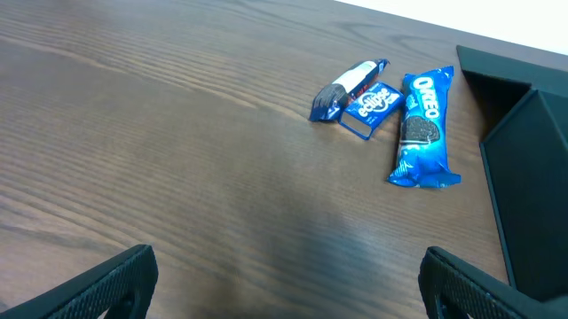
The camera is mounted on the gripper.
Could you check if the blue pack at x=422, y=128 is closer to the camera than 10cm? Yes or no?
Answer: no
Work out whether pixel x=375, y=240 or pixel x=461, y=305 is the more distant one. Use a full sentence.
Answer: In terms of distance to the camera, between pixel x=375, y=240 and pixel x=461, y=305 the larger belongs to pixel x=375, y=240.
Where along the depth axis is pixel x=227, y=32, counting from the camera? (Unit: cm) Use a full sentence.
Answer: From where the picture was taken, pixel x=227, y=32 is about 41.5cm away.
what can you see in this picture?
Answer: there's a blue oreo pack, a small blue eclipse pack, another shiny dark and silvery wrapper, a dark box-like container and two black gripper fingers, all at a wood-look table.
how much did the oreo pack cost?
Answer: can't tell from the photo
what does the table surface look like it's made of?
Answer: it looks like wood, or something with a wood grain finish.
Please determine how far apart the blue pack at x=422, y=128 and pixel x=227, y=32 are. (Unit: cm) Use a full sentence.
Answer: The distance from the blue pack at x=422, y=128 to pixel x=227, y=32 is 30.1cm.
